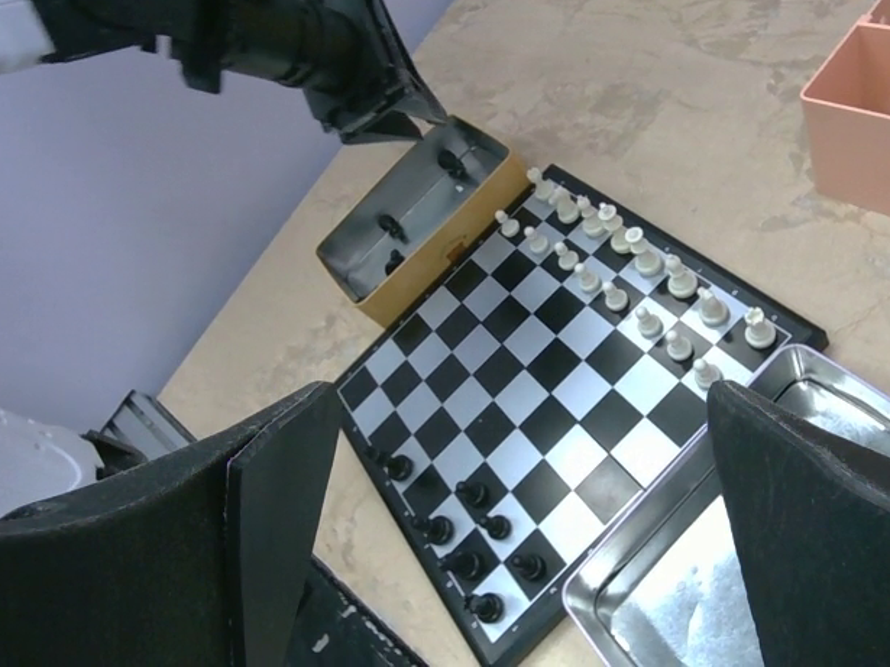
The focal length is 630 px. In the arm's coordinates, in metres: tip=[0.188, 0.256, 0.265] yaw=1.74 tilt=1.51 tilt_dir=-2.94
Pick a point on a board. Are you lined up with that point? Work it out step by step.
Board: at (514, 388)
Spot straight below the gripper: (738, 593)
Offset right in the picture ≈ -0.129 m
Offset up in the picture ≈ 0.150 m
Picture right, in the arm's axes = (cos(yaw), sin(yaw)) = (cos(1.74), sin(1.74)) = (-0.168, 0.986)
Picture up, in the arm's axes = (-sin(yaw), cos(yaw)) = (-0.986, -0.168)
Move = offset right × picture right + offset up × picture up = -0.129 × (-0.168, 0.986) + 0.150 × (-0.986, -0.168) = (-0.126, -0.152) m
Target = tip + move = (0.188, 0.256) + (-0.126, -0.152) = (0.062, 0.104) m
Length of the move = √((-0.126)² + (-0.152)²) = 0.197 m
Lined up (within 0.02 m)? 0.197 ≥ 0.02, so no
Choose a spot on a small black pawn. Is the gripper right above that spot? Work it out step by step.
Small black pawn: at (484, 605)
Spot straight below the gripper: (738, 593)
Offset right in the picture ≈ -0.147 m
Offset up in the picture ≈ 0.005 m
Picture right, in the arm's axes = (cos(yaw), sin(yaw)) = (cos(1.74), sin(1.74)) = (-0.168, 0.986)
Picture up, in the arm's axes = (-sin(yaw), cos(yaw)) = (-0.986, -0.168)
Move = offset right × picture right + offset up × picture up = -0.147 × (-0.168, 0.986) + 0.005 × (-0.986, -0.168) = (0.020, -0.146) m
Target = tip + move = (0.188, 0.256) + (0.020, -0.146) = (0.208, 0.110) m
Length of the move = √(0.020² + (-0.146)²) = 0.147 m
Lined up (within 0.02 m)? 0.147 ≥ 0.02, so no
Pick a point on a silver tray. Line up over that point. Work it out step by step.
Silver tray: at (654, 593)
Spot straight below the gripper: (738, 593)
Offset right in the picture ≈ -0.048 m
Offset up in the picture ≈ 0.005 m
Picture right, in the arm's axes = (cos(yaw), sin(yaw)) = (cos(1.74), sin(1.74)) = (-0.168, 0.986)
Picture up, in the arm's axes = (-sin(yaw), cos(yaw)) = (-0.986, -0.168)
Move = offset right × picture right + offset up × picture up = -0.048 × (-0.168, 0.986) + 0.005 × (-0.986, -0.168) = (0.003, -0.048) m
Target = tip + move = (0.188, 0.256) + (0.003, -0.048) = (0.191, 0.208) m
Length of the move = √(0.003² + (-0.048)²) = 0.048 m
Lined up already (within 0.02 m)? 0.048 ≥ 0.02, so no
